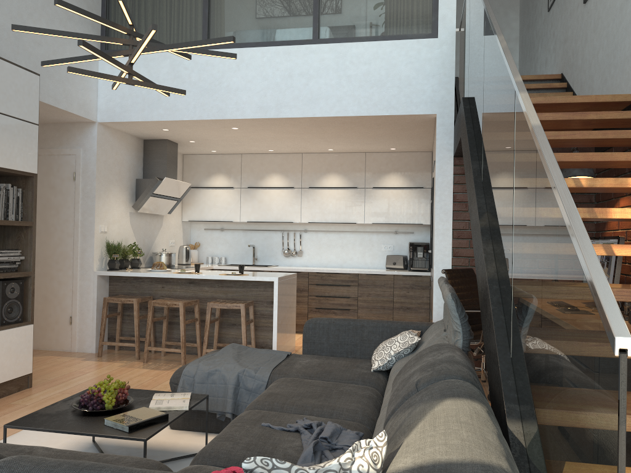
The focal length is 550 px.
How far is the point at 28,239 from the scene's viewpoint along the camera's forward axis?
14.2 feet

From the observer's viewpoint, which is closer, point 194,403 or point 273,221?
point 194,403

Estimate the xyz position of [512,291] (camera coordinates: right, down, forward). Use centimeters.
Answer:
(67, 19, 186)

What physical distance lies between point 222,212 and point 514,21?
562cm

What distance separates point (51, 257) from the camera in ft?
18.9

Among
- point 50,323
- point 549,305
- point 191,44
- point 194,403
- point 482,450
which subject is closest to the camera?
point 482,450

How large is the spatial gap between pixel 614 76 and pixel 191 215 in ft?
17.7

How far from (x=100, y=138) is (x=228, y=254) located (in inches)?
107

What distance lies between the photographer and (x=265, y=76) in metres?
5.34

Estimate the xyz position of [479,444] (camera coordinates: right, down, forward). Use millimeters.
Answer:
(361, 459, 1202)

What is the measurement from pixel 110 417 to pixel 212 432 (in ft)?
3.17

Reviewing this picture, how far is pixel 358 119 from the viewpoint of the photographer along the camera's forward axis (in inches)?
209

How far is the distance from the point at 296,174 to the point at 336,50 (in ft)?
7.98

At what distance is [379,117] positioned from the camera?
5201 mm

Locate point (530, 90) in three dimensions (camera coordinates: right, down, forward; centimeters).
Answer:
(230, -156, 584)

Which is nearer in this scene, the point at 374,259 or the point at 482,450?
the point at 482,450

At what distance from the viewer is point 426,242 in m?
7.01

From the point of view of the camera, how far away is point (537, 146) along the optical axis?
4.84 feet

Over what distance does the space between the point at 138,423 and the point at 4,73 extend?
9.60 ft

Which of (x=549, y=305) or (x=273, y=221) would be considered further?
(x=273, y=221)

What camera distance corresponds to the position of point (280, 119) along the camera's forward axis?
5.37 m

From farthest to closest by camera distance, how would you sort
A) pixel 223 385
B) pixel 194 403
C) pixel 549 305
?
1. pixel 223 385
2. pixel 194 403
3. pixel 549 305

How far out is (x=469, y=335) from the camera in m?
2.45
